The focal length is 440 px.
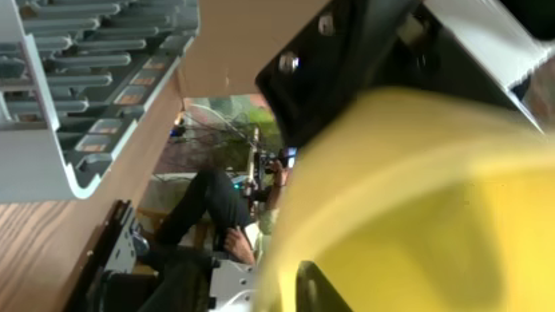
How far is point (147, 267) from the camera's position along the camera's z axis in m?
0.64

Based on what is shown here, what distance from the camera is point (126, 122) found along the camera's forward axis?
421 mm

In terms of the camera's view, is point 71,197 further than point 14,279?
No

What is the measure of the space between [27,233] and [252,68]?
0.61 m

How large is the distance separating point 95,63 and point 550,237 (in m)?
0.41

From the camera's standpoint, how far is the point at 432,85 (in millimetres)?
167

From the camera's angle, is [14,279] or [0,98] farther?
[14,279]

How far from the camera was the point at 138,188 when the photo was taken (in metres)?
0.70

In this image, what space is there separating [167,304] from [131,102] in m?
0.42

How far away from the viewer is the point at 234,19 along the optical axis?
2.812 ft

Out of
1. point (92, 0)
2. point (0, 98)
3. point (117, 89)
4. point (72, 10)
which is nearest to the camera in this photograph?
point (0, 98)

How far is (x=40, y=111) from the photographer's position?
0.887 ft

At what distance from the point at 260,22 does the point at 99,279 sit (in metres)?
0.57

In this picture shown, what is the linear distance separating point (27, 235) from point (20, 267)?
0.03 metres

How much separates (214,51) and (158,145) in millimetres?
238

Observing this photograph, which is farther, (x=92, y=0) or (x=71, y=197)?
(x=92, y=0)

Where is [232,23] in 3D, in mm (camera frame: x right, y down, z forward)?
(-93, -269, 863)

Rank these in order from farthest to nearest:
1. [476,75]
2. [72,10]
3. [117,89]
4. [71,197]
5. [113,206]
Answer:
[113,206], [117,89], [72,10], [71,197], [476,75]

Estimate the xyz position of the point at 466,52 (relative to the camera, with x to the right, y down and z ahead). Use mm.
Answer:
(69, -38, 161)

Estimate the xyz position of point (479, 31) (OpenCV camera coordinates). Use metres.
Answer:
(0.079, -0.049, 0.172)

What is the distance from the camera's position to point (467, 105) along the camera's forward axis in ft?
0.53

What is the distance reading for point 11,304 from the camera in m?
0.39

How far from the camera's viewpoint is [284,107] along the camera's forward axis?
0.16m
